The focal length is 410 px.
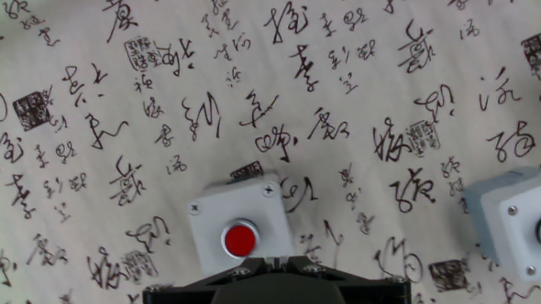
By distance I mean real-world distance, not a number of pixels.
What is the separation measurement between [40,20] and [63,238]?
0.684ft

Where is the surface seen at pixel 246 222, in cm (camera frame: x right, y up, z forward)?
(-1.8, -5.3, 31.2)

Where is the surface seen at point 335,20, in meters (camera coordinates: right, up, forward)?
(0.060, 0.122, 0.387)

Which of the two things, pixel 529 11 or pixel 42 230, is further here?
pixel 42 230

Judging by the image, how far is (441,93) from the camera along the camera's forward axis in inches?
15.27

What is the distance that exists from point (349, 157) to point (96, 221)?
0.253 meters

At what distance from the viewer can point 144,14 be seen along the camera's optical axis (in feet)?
1.285

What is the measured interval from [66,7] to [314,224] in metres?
0.310

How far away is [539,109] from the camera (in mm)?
387

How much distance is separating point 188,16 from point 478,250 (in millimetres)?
355

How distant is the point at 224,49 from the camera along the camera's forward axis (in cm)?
39.0

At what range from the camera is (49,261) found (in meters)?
0.413

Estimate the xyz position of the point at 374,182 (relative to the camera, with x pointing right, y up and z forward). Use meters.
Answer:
(0.100, -0.030, 0.396)

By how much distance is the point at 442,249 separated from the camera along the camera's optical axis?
1.305 ft

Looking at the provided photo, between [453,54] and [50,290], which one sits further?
[50,290]

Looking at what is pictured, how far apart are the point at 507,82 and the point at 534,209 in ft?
0.415

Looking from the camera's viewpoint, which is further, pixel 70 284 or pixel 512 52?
pixel 70 284

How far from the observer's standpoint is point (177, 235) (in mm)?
406

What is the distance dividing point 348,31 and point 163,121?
194mm

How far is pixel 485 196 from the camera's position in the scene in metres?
0.353

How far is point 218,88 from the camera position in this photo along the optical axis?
39.3cm
